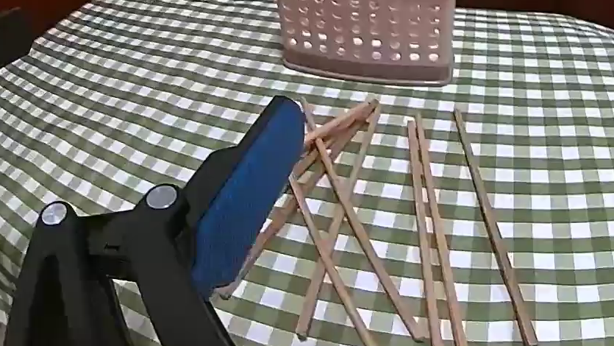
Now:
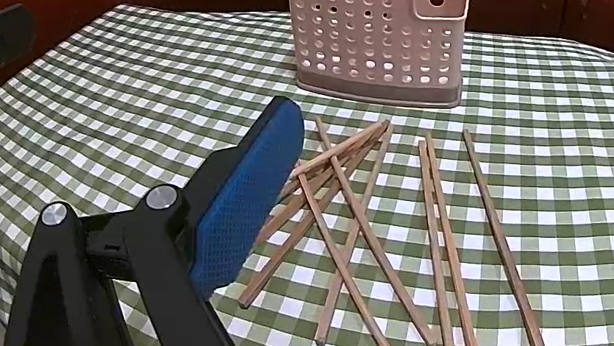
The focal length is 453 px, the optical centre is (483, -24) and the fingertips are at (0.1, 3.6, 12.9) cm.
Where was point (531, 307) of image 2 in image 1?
[524, 298]
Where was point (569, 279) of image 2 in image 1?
[564, 268]
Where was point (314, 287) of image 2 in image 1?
[296, 276]
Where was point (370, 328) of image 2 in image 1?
[353, 320]
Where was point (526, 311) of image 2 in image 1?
[518, 303]
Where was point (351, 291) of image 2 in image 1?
[335, 281]
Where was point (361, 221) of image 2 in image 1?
[346, 206]
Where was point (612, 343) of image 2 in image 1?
[610, 336]
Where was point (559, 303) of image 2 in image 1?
[554, 294]
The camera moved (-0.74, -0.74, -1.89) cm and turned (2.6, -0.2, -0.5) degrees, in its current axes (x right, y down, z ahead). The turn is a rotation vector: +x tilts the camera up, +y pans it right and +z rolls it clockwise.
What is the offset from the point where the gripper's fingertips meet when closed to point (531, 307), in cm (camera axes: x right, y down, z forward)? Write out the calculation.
Match in image 1: (524, 298)
Lens distortion: too large to triangulate
Depth by eye: about 24.4 cm
Right of the camera: about 3.2 cm
Down from the camera: about 22.3 cm
From the fingertips = (right, down, depth) - fingertips = (3.2, 22.3, 24.4) - (0.1, 3.6, 12.9) = (3.1, 18.7, 11.5) cm
Is that point where the fingertips would close? no
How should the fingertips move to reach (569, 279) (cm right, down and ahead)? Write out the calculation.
Match in image 1: (564, 268)
Lens distortion: too large to triangulate
Depth by eye: about 26.9 cm
Right of the camera: about 6.2 cm
Down from the camera: about 21.9 cm
From the fingertips = (right, down, depth) - fingertips = (6.2, 21.9, 26.9) - (0.1, 3.6, 12.9) = (6.1, 18.3, 14.0) cm
Is that point where the fingertips would close? no
